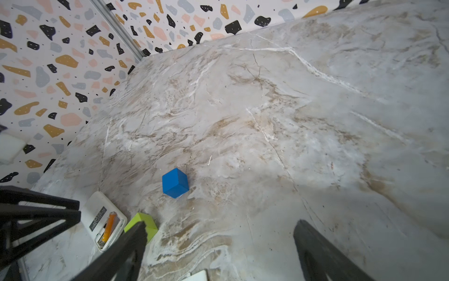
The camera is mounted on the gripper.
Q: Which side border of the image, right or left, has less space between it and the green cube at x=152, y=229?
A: Left
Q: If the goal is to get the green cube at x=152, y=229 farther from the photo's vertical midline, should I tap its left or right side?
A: Right
